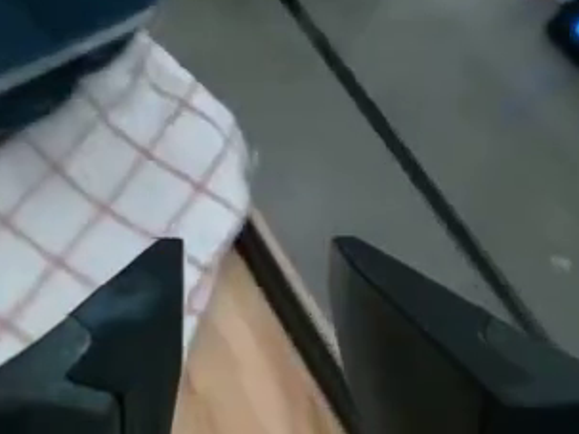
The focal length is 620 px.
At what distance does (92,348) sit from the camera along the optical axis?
0.07 metres

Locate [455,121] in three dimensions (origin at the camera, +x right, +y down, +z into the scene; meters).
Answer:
(0.533, -0.315, 2.100)

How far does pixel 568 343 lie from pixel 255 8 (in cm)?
131.9

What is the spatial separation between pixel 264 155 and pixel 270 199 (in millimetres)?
135

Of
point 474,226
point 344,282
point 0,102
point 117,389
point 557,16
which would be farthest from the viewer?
point 557,16

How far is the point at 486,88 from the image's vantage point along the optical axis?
89.55 inches

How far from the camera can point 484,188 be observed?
1.99 m

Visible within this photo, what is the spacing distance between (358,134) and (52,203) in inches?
56.39

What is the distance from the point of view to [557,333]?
1.82 metres

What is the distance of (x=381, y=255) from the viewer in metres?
0.10

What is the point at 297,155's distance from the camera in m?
1.71

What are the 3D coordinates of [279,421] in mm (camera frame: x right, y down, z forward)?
(-10, 162, 511)

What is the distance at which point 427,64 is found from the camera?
2196 mm

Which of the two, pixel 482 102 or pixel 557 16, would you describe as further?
pixel 557 16

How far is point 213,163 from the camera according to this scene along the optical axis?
569 millimetres

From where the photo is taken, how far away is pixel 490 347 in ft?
0.25

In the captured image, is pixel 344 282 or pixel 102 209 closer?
pixel 344 282

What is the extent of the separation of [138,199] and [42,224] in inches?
3.43

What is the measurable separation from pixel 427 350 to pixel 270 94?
5.729 feet

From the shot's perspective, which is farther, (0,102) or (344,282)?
(0,102)

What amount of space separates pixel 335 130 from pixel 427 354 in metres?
1.77

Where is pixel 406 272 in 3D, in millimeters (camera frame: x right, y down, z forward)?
(17, 8, 97)

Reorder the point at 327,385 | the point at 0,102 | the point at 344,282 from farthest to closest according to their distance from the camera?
the point at 327,385 → the point at 0,102 → the point at 344,282
